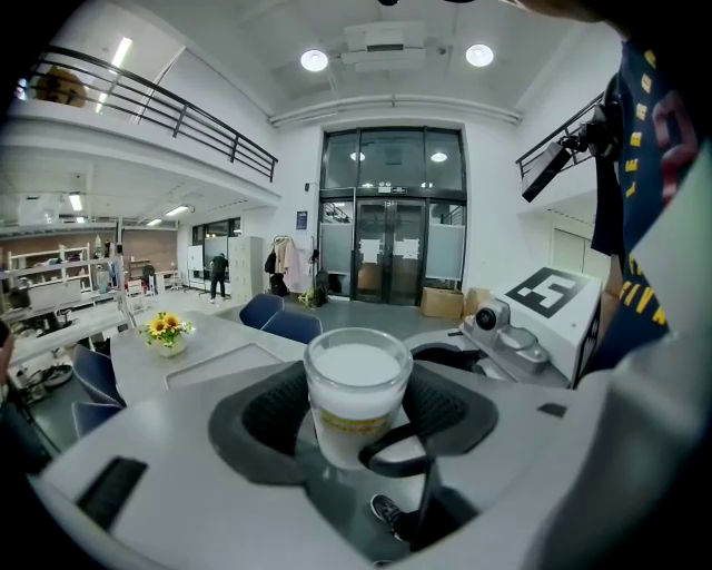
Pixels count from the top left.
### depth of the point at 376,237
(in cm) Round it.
Approximately 381 centimetres.

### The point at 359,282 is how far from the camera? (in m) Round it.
The point at 359,282 sits about 4.05 metres away.

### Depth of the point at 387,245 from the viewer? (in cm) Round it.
The depth is 379 centimetres.

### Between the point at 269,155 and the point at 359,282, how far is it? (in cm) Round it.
396 centimetres

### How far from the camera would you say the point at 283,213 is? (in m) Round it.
The point at 283,213 sits about 3.86 metres away.

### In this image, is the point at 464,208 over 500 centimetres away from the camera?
no

